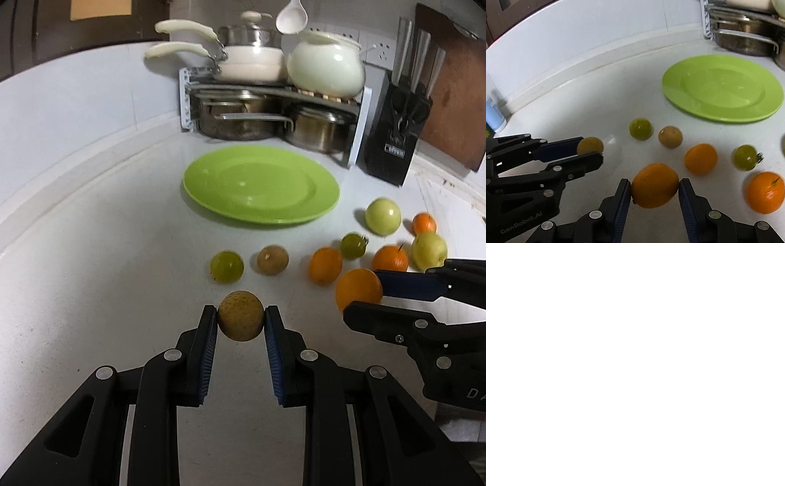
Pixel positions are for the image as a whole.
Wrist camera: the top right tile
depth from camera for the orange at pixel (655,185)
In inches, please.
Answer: 4.2
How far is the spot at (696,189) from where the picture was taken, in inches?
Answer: 6.1
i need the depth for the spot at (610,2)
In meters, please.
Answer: 0.386
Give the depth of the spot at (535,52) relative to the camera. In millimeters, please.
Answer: 412
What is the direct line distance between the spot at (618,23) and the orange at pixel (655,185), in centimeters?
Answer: 46.8
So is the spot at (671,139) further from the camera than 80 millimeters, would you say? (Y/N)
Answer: Y.
